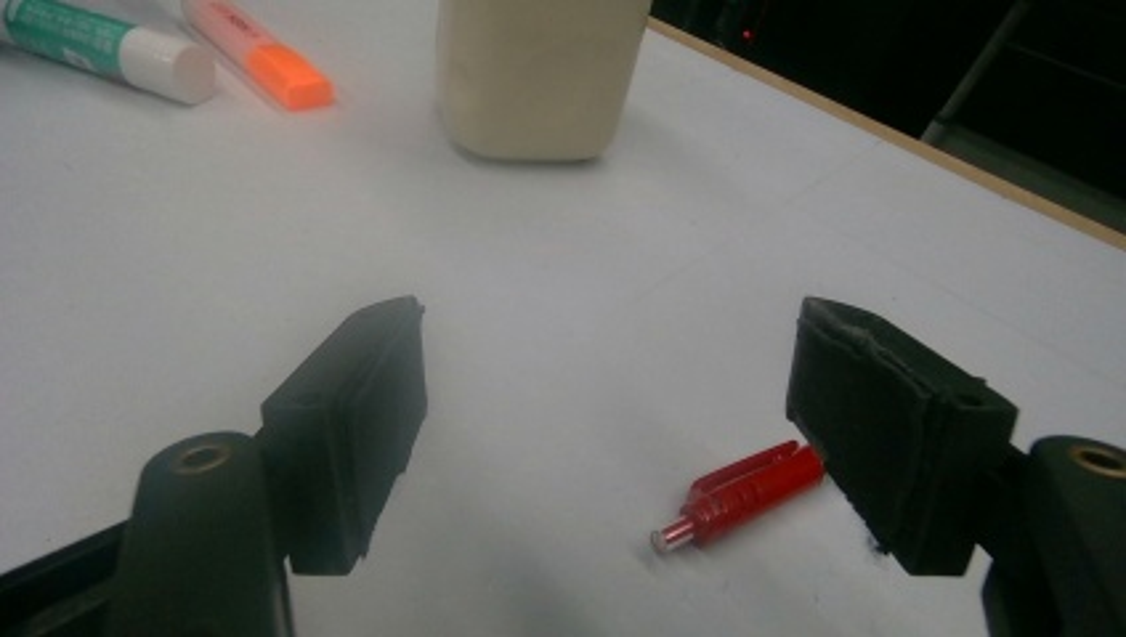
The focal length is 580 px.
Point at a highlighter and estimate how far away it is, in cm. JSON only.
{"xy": [272, 62], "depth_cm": 27.2}
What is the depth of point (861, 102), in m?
1.502
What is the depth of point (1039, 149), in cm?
131.5
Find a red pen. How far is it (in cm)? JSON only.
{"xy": [752, 484], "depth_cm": 15.2}
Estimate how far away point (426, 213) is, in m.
0.229
